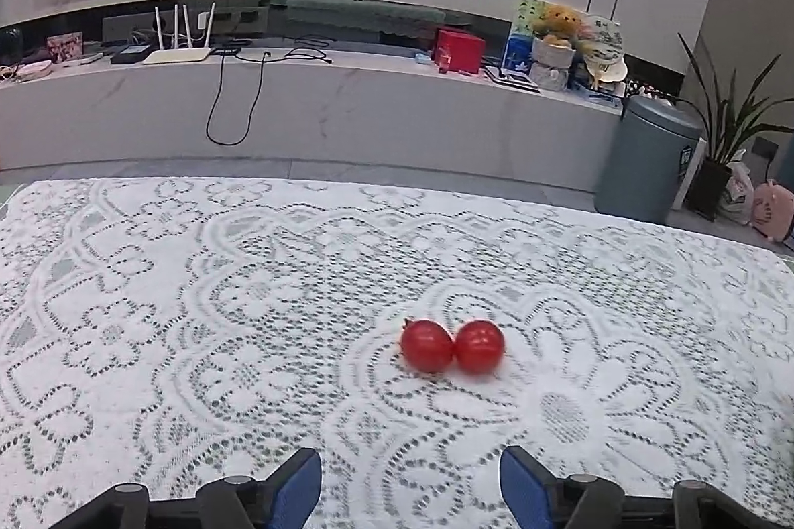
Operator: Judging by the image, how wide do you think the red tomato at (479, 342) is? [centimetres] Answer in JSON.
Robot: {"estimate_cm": 2.9}
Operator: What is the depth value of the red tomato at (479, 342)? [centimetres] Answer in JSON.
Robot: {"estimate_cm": 28.1}
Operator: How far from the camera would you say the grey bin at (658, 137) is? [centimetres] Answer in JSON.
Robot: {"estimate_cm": 125.2}
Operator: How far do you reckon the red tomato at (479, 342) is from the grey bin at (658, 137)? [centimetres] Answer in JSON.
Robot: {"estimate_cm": 133.1}
